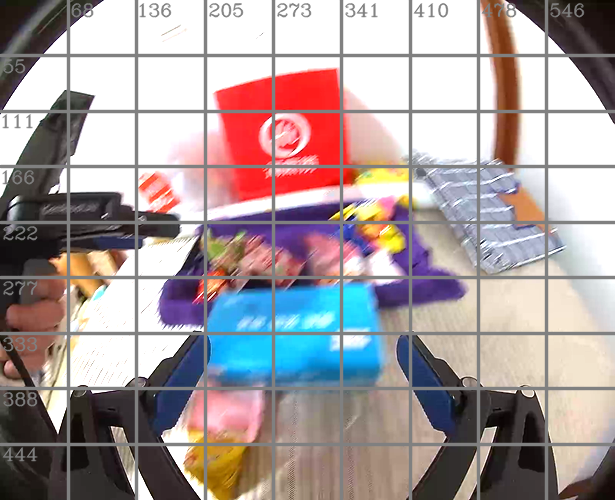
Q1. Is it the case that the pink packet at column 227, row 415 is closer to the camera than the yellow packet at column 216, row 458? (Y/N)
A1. N

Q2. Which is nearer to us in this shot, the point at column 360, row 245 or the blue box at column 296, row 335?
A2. blue box at column 296, row 335

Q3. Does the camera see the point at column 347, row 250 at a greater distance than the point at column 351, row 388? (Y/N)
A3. Y

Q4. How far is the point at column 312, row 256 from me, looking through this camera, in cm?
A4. 26.3

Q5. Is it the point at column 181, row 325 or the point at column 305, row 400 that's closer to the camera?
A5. point at column 305, row 400

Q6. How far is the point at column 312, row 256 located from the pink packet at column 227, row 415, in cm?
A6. 18.4

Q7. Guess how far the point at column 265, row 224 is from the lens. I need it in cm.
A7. 40.8

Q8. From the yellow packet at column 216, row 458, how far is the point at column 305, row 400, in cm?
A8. 9.8

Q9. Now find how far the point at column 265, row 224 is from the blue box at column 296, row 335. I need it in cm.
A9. 26.7

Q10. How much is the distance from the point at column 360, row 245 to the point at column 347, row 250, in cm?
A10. 3.8

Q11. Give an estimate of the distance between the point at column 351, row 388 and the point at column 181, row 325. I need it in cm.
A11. 22.0

